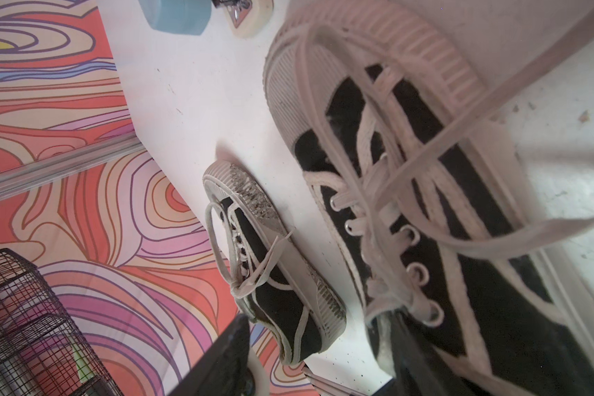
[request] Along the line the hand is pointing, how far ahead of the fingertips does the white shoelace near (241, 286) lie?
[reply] 12.3 cm.
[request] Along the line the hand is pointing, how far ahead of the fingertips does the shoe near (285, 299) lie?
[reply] 11.6 cm.
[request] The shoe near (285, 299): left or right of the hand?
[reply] Left.
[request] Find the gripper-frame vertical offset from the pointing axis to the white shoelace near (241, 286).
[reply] Down by 11.1 cm.
